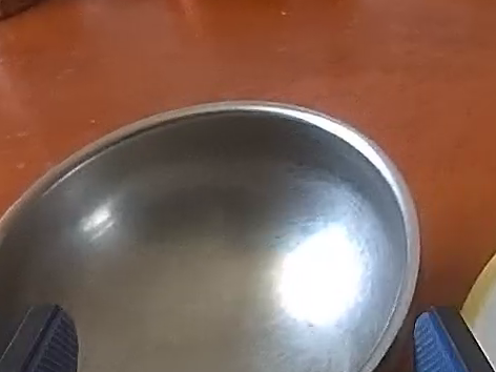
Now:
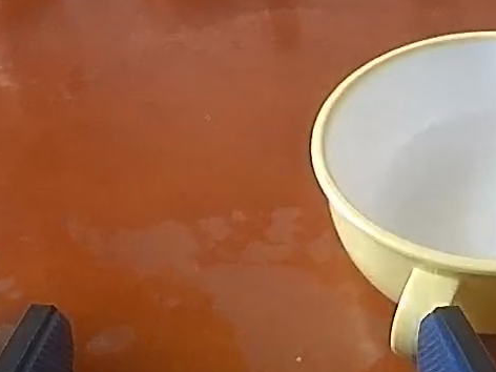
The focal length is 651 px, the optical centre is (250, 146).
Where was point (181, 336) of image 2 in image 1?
out of view
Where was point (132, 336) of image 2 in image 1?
out of view
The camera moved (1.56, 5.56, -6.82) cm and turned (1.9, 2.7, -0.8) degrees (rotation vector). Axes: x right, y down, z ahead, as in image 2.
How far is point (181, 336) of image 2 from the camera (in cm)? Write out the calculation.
Match in image 1: out of view, so can't triangulate
Depth by eye ≈ 20.4 cm
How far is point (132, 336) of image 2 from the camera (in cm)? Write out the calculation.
Match in image 1: out of view, so can't triangulate
Depth by eye ≈ 20.8 cm
